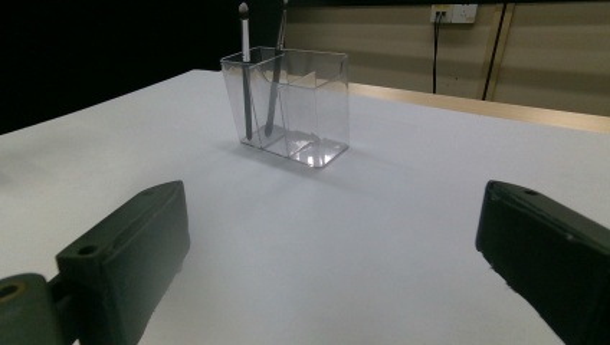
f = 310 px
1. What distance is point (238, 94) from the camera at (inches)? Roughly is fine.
Depth: 13 in.
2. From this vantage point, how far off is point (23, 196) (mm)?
That's 330 mm.
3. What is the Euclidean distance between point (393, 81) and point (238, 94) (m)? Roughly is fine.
Close to 1.36 m.
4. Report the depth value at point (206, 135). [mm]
Close to 410 mm.
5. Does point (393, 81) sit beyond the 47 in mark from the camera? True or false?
true
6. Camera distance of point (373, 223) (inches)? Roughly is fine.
Roughly 10 in.
